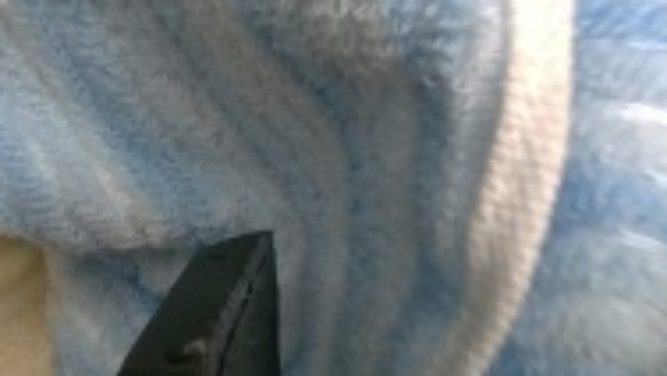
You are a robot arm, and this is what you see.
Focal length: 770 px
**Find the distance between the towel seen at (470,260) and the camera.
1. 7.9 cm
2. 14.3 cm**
1. 7.9 cm

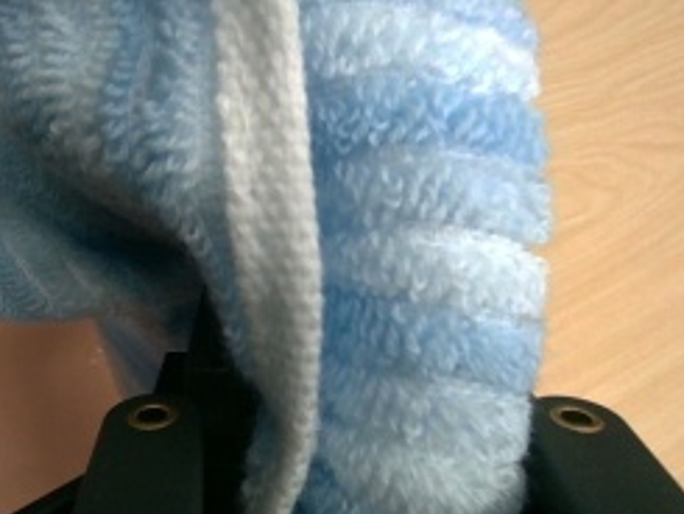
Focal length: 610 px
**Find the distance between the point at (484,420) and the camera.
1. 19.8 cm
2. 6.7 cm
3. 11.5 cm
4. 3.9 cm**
2. 6.7 cm

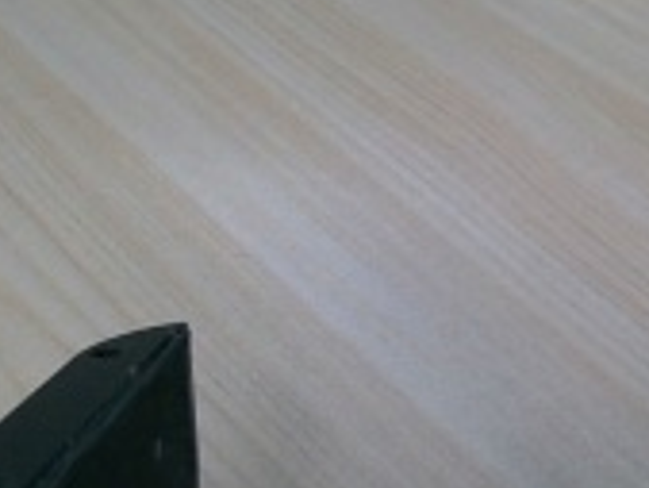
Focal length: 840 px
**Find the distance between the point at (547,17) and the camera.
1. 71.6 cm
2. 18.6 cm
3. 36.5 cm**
2. 18.6 cm

